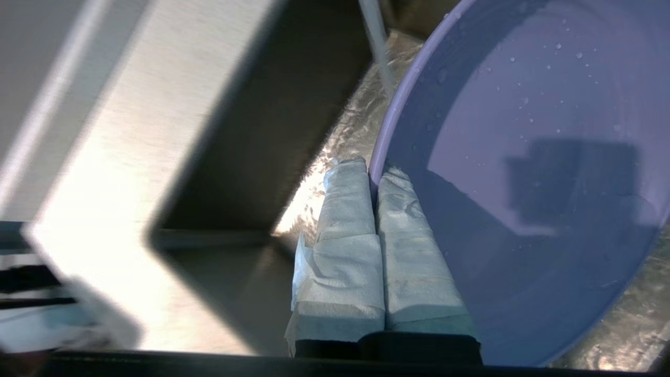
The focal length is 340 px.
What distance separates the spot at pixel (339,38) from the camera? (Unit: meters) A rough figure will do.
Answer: 0.43 meters
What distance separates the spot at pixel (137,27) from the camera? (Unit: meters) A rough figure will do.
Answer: 0.39 meters
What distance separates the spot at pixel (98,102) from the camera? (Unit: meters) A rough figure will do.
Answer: 0.38 meters
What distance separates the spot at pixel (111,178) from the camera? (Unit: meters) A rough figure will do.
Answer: 0.36 meters
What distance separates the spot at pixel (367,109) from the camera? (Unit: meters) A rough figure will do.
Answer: 0.51 meters
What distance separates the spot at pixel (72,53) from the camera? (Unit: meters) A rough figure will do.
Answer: 0.36 meters
